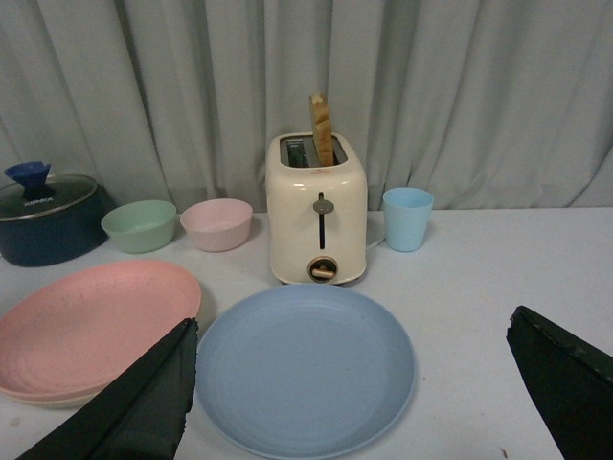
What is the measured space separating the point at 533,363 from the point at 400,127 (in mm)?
570

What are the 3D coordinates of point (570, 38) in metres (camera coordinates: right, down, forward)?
(0.380, -0.283, 0.546)

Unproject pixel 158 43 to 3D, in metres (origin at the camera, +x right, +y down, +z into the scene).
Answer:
(-0.221, -0.285, 0.564)

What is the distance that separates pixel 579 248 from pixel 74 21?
2.717 ft

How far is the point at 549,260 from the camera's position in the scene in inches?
22.55

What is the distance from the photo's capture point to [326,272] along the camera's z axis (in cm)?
49.7

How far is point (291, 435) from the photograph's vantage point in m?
0.341

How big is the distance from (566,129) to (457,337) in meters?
0.424

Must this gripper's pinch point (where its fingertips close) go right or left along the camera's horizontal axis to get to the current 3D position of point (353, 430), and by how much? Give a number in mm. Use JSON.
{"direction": "right", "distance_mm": 34}

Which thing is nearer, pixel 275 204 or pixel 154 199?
pixel 275 204

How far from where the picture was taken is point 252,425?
34.8 cm

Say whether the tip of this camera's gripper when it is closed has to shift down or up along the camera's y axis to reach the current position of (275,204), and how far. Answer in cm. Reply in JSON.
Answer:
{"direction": "up", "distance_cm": 6.0}

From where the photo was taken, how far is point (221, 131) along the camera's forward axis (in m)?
0.624

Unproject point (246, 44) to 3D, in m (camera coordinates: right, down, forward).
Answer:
(-0.088, -0.277, 0.552)

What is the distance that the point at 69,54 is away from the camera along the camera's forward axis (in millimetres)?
555

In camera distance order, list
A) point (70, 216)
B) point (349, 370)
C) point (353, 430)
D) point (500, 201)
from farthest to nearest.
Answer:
point (500, 201) > point (70, 216) > point (349, 370) > point (353, 430)

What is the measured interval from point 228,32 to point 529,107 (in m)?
0.477

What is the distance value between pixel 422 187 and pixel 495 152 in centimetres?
13.0

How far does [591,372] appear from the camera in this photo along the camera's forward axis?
0.234 ft

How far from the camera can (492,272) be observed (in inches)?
21.70

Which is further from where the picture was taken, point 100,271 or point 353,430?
point 100,271

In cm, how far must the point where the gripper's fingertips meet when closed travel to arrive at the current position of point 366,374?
32.4

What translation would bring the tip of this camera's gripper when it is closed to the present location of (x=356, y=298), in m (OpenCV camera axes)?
(0.053, 0.057, 0.372)

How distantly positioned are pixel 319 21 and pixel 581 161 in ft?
1.651

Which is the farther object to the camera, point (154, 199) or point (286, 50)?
point (154, 199)

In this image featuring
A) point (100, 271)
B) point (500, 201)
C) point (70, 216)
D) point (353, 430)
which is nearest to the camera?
point (353, 430)

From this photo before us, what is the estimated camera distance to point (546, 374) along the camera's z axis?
0.084 metres
